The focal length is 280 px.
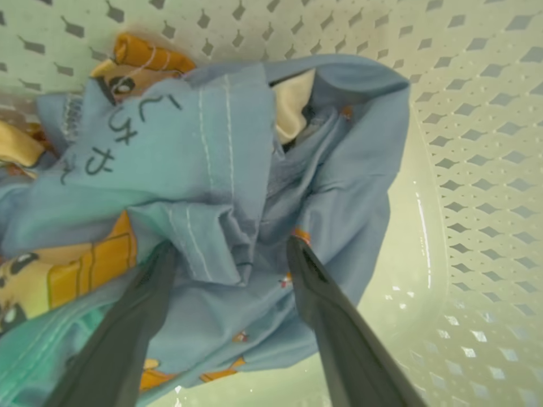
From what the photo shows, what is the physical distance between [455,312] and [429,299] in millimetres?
14

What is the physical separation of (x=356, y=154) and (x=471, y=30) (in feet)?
0.205

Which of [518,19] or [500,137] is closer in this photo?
[518,19]

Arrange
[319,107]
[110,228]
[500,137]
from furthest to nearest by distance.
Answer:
[500,137]
[319,107]
[110,228]

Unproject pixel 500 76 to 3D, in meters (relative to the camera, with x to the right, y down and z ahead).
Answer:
(0.084, -0.047, 0.106)

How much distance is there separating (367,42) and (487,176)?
0.082 metres

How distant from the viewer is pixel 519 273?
0.467 feet

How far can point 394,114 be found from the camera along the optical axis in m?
0.094

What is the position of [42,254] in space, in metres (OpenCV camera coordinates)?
(-0.065, 0.015, 0.071)

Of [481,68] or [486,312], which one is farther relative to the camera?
[486,312]

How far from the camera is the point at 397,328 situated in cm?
17.3

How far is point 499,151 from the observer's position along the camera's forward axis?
124 millimetres

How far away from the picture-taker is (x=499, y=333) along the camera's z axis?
5.80 inches

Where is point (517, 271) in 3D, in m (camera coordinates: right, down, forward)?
(0.118, 0.033, 0.143)

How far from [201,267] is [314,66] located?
0.072m

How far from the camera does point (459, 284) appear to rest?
0.543 ft

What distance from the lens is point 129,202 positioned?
0.075 metres

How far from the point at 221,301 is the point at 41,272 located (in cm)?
5.1

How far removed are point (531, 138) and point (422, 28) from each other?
0.059 metres

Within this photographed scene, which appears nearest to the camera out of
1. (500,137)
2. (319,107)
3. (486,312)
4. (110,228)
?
(110,228)

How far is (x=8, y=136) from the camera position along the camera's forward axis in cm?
7.9

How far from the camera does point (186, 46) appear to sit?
91 millimetres

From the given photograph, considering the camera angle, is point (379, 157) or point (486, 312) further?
point (486, 312)
